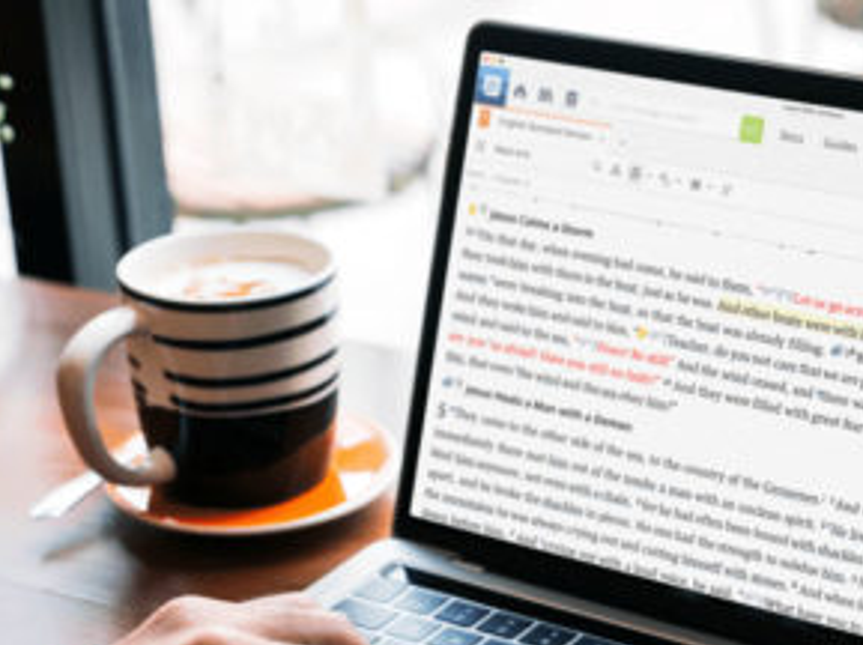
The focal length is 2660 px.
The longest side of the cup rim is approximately 3.7 in.
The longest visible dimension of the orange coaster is 4.8 in.
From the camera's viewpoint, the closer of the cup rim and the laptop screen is the laptop screen.
